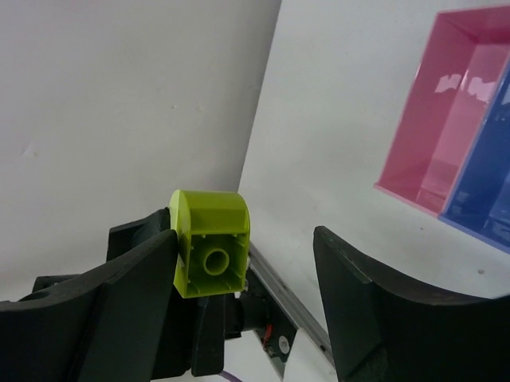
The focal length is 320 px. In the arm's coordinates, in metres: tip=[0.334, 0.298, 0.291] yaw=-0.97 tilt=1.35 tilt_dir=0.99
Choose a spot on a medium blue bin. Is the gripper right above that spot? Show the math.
Medium blue bin: at (476, 208)
Going straight down, the gripper lands at: (245, 233)
Gap right in the image ≈ -0.009 m, ignoring height (the point only appears right of the landing spot because of the viewpoint)
Gap up in the image ≈ 0.035 m
Image right, in the arm's axes = (cos(yaw), sin(yaw)) = (cos(-0.97), sin(-0.97)) = (0.565, -0.825)
Image up, in the arm's axes = (-sin(yaw), cos(yaw)) = (0.825, 0.565)
Move = gap right × image right + gap up × image up = -0.009 × (0.565, -0.825) + 0.035 × (0.825, 0.565) = (0.024, 0.027) m
New position = tip + move = (0.334, 0.298) + (0.024, 0.027) = (0.358, 0.325) m
Length of the move = √(0.024² + 0.027²) = 0.036 m
Lined up (within 0.02 m)? 0.036 ≥ 0.02, so no
